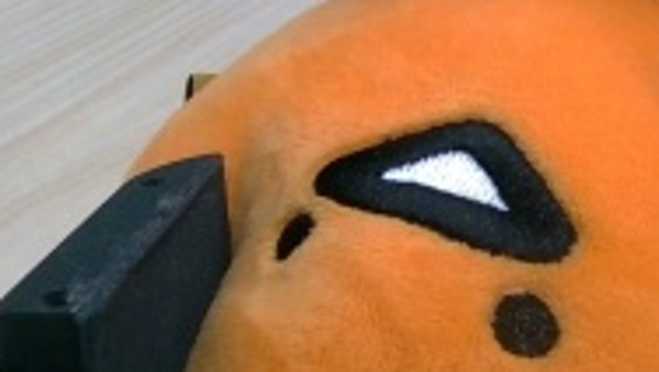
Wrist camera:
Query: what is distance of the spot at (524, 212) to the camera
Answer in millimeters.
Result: 81 mm
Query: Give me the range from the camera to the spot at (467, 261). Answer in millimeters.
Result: 80 mm
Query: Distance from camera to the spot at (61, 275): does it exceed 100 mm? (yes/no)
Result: no
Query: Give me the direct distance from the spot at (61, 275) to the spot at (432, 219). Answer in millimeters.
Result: 37 mm
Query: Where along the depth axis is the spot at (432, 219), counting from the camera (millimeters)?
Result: 83 mm
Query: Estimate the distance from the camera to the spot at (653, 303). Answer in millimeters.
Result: 77 mm
